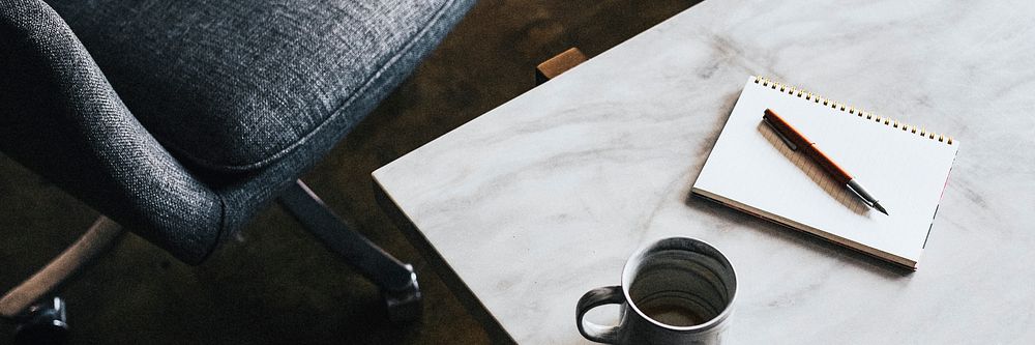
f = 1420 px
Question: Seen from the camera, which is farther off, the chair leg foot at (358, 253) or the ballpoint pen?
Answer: The chair leg foot

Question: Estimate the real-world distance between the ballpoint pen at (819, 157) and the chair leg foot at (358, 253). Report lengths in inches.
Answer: About 21.5 in

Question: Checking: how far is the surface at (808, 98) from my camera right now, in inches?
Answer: About 43.0 in

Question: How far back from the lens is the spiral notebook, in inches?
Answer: About 40.6 in

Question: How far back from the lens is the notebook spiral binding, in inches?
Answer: About 42.7 in

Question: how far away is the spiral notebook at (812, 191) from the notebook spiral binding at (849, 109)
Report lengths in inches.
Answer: About 3.5 in

